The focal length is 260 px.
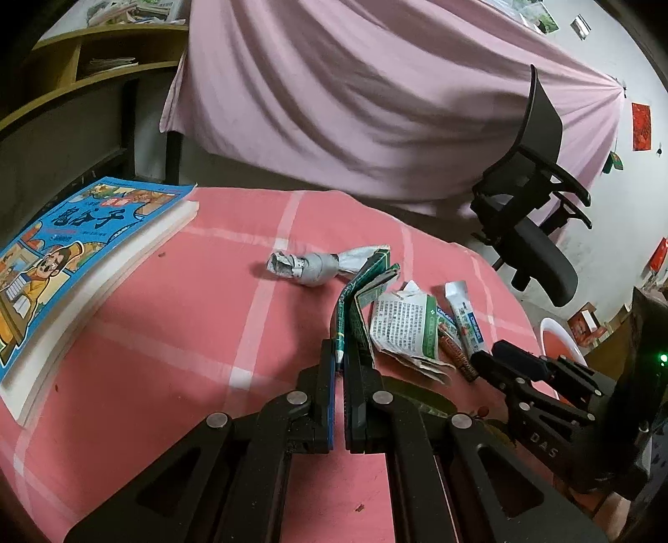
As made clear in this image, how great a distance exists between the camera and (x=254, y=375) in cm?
10.8

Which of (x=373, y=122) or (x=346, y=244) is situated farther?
(x=373, y=122)

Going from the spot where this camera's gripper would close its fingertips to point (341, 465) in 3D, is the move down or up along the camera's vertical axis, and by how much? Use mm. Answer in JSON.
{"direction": "down", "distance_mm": 46}

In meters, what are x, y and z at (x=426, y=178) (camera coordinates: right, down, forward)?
(0.346, -0.389, 0.869)

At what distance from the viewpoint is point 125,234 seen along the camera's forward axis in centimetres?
11.3

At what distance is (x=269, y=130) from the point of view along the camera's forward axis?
73.0cm

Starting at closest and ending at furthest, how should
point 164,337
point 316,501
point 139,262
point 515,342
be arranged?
point 316,501 → point 164,337 → point 139,262 → point 515,342

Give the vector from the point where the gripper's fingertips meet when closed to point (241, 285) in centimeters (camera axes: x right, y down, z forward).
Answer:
(-5.4, -3.3, 1.0)

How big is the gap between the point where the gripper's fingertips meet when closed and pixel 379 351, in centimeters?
3.1

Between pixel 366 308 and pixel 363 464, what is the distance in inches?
3.91

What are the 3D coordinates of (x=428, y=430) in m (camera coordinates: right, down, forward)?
(0.027, 0.044, 0.063)

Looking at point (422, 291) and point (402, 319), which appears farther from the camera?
point (422, 291)

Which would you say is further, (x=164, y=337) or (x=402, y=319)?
(x=402, y=319)

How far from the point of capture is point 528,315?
4.345 feet

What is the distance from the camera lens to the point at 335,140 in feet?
2.520

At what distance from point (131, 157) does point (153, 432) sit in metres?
1.293

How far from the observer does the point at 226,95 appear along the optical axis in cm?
61.0

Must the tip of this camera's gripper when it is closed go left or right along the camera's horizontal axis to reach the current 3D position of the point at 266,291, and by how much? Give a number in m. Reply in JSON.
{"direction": "left", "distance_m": 0.039}

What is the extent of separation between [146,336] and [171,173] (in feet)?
3.639

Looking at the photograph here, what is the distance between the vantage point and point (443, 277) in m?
0.224

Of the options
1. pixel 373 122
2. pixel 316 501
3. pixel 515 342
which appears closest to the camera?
pixel 316 501

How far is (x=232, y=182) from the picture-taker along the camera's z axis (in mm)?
948

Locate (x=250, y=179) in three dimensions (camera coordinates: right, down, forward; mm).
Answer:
(-341, -413, 939)

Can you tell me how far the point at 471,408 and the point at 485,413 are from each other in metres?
0.014

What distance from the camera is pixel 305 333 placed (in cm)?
13.4

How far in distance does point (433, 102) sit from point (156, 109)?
42.12 inches

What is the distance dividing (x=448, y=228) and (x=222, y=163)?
1028mm
